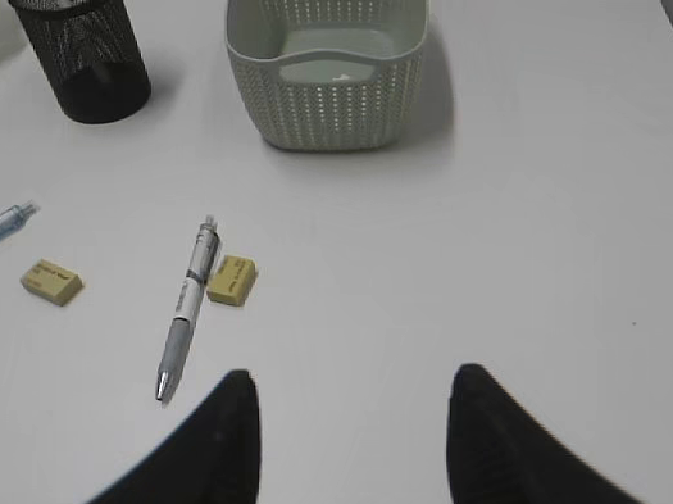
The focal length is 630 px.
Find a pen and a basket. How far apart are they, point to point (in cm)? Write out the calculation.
Pen: pixel (185, 309), depth ≈ 39.5 cm
Basket: pixel (327, 58), depth ≈ 43.2 cm
Offset in the image plane ≈ 19.1 cm
Depth offset = 43.2 - 39.5 = 3.7 cm
Straight-line distance = √(offset in the image plane² + depth offset²) = √(19.1² + 3.7²) = 19.5 cm
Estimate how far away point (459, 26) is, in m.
0.60
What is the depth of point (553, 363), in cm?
37.7
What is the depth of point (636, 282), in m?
0.41
